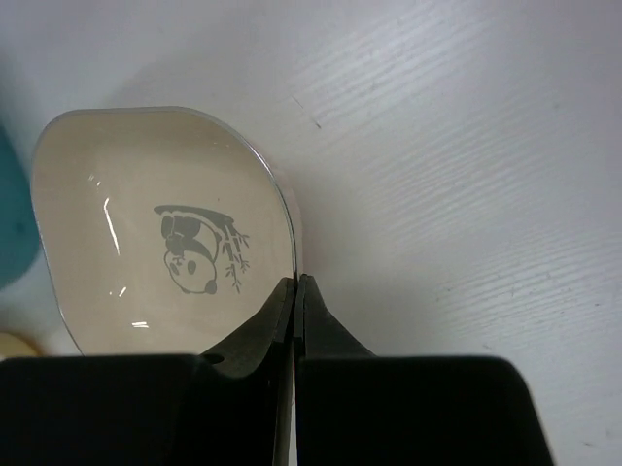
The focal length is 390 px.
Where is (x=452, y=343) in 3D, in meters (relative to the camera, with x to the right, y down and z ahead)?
(0.081, 0.062, 0.221)

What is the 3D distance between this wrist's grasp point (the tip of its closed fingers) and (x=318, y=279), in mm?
86

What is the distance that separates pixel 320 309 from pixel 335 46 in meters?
0.161

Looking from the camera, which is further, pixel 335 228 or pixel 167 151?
pixel 335 228

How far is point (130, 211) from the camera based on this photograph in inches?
8.00

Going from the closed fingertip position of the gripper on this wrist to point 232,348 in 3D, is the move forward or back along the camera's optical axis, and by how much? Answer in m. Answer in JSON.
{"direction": "back", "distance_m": 0.069}

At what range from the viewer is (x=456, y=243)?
211mm

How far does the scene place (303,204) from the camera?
22.8cm

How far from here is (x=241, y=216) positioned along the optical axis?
188 millimetres

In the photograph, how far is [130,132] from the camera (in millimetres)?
184

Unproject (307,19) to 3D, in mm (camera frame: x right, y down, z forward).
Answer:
(-3, -119, 210)

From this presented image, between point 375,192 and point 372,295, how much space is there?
0.061 m

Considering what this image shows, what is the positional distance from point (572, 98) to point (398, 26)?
0.094m

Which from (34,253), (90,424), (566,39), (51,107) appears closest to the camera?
(90,424)

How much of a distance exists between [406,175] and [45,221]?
191 millimetres

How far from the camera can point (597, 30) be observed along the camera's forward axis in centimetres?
17.9

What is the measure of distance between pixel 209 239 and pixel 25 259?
0.628 feet

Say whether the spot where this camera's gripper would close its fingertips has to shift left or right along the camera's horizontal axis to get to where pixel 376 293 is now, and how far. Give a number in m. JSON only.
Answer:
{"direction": "right", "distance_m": 0.043}

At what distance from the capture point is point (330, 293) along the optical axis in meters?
0.234

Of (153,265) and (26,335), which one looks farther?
(26,335)

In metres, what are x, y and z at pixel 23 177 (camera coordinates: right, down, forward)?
(-0.210, -0.043, 0.276)

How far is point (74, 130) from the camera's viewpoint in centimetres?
18.2

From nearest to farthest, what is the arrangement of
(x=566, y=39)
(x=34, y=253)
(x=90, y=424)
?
1. (x=90, y=424)
2. (x=566, y=39)
3. (x=34, y=253)

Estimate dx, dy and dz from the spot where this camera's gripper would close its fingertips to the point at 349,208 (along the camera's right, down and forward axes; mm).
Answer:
(26, -35, 72)

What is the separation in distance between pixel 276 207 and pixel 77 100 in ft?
0.580

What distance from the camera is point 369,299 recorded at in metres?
0.228

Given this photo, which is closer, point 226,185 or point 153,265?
point 226,185
